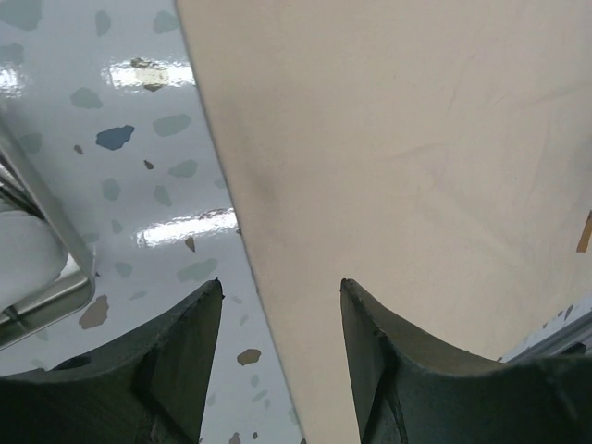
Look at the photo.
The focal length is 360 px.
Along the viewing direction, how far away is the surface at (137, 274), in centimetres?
21.6
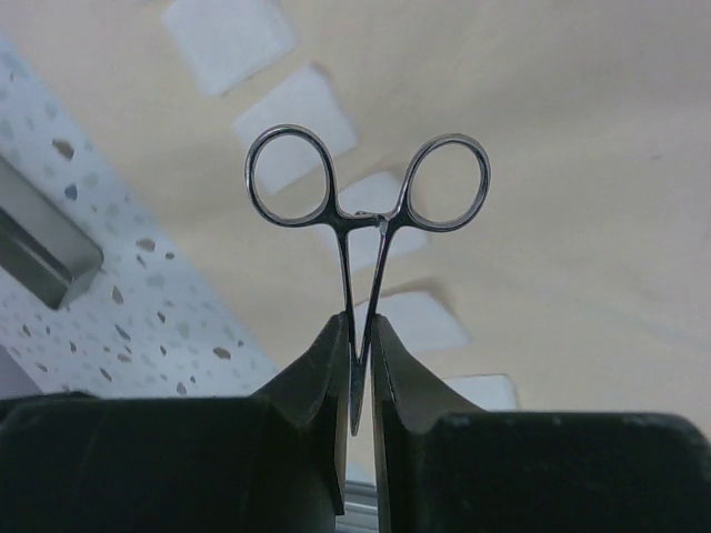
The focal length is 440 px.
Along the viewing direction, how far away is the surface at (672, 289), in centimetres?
21.5
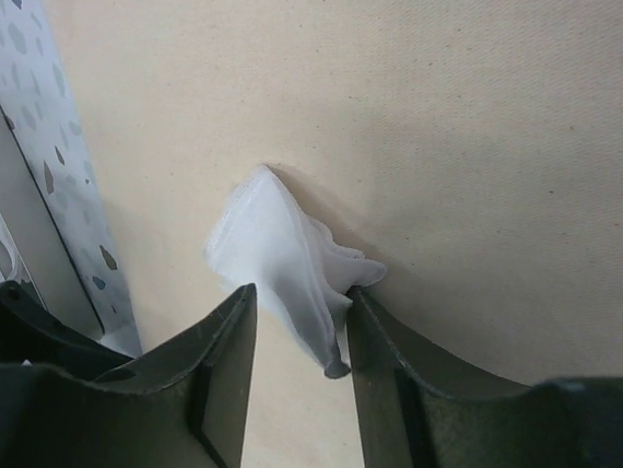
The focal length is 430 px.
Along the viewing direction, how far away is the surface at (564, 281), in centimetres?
10.3
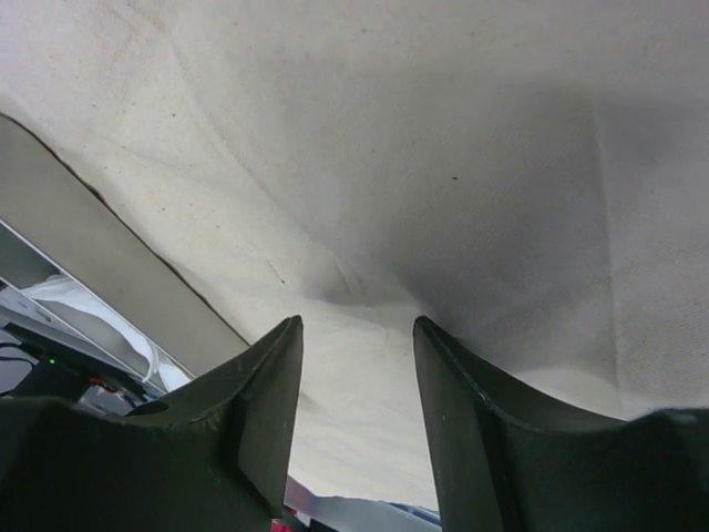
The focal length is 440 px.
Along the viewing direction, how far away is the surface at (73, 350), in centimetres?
47.5
